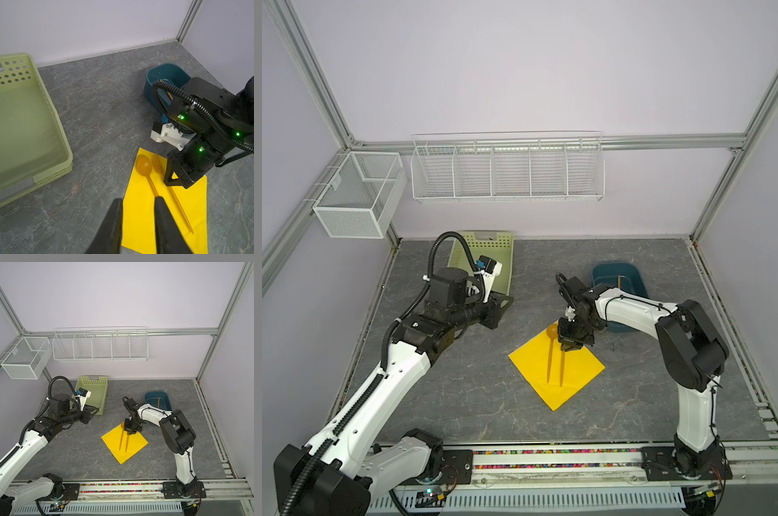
Would you say the green perforated basket @ (53, 109) is less than 23 inches from the gripper's fingertips? Yes or no?
Answer:
Yes.
